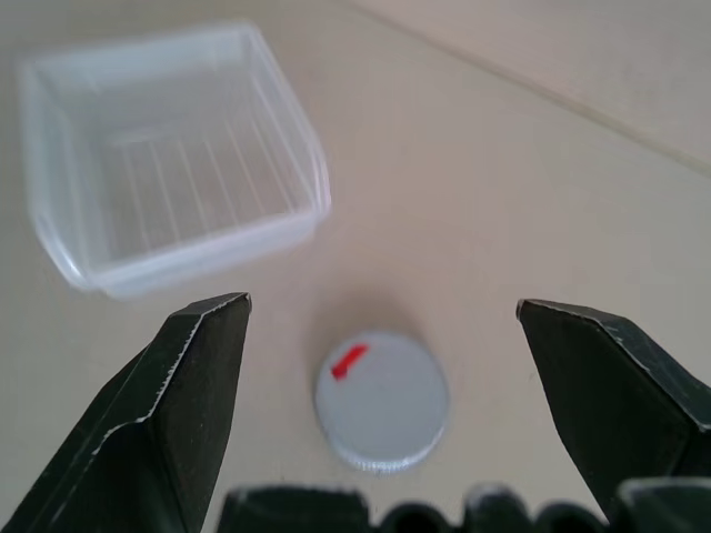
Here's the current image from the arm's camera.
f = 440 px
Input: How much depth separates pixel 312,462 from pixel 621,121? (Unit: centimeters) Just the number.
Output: 13.1
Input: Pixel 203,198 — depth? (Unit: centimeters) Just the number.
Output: 24.3
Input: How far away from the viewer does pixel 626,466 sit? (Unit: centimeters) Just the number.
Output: 6.7
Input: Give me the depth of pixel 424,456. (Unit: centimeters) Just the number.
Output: 17.2
